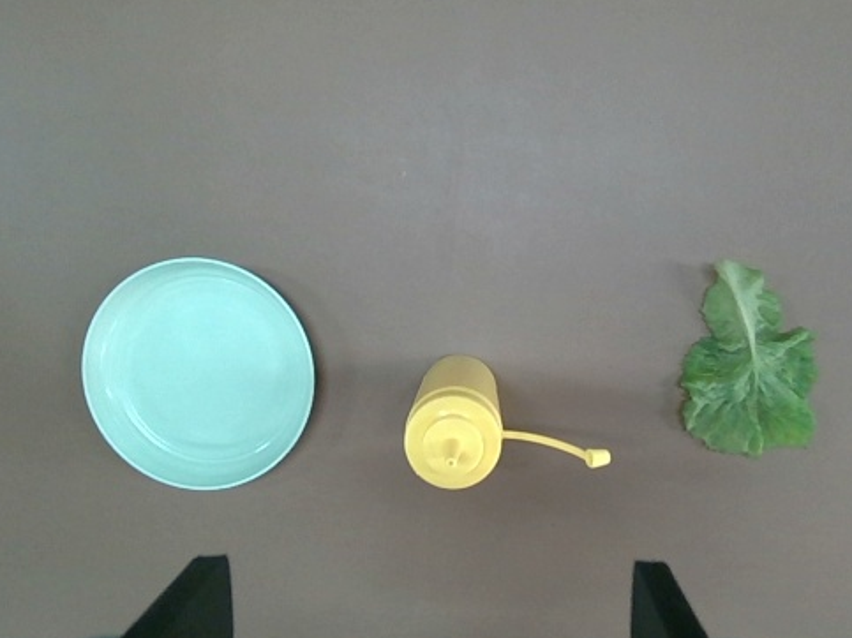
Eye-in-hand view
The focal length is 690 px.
Based on the photo, is the green lettuce leaf narrow enough to grip with fingers that open to 5 cm? Nope.
In terms of the image's left and right, which way does the green lettuce leaf go to reach the mint-green plate seen at (200, 369)? Left.
Does the mint-green plate seen at (200, 369) measure under 40 cm across? Yep.
In image coordinates, is the yellow squeeze bottle located right or left of the mint-green plate seen at (200, 369)? Right.
